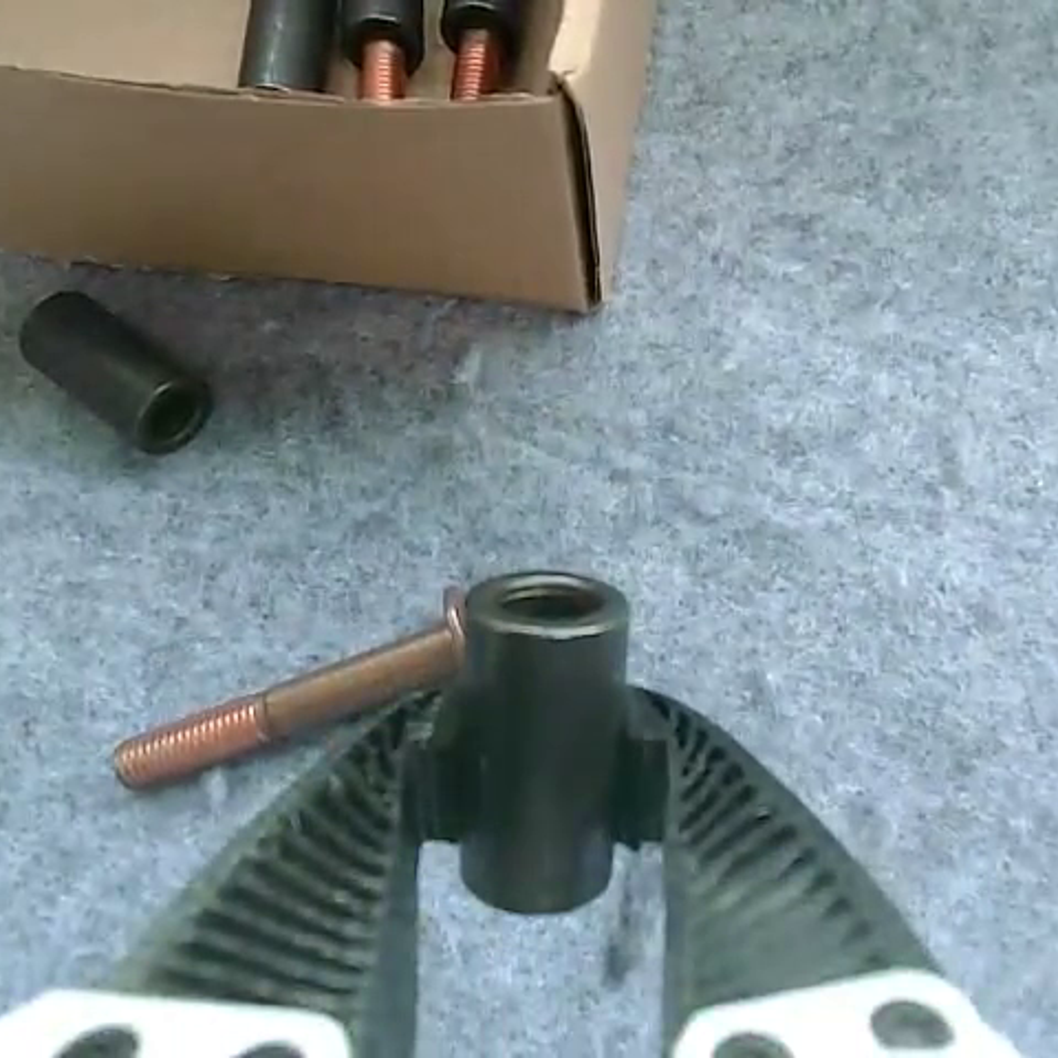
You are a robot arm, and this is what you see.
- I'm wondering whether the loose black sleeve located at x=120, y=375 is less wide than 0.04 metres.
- yes
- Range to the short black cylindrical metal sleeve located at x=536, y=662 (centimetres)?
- 10.8 centimetres
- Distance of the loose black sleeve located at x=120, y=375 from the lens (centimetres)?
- 19.1 centimetres
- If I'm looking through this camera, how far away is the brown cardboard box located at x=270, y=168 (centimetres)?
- 16.9 centimetres
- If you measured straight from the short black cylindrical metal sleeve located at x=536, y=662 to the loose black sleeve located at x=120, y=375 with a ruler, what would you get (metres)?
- 0.127 metres
